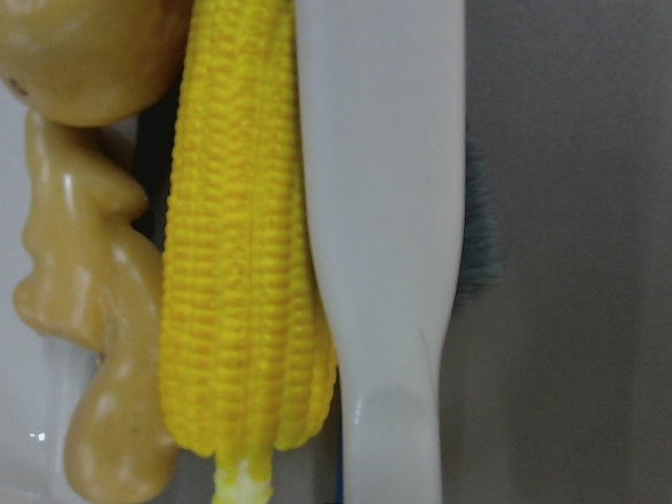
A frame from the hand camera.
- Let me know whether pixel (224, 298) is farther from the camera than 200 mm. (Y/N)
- N
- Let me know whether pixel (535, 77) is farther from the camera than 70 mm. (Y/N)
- Y
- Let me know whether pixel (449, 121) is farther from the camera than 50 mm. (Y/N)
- Y
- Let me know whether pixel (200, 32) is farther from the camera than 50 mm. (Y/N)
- Y
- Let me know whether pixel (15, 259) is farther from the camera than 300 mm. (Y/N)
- N
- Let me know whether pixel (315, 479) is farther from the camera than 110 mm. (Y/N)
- Y
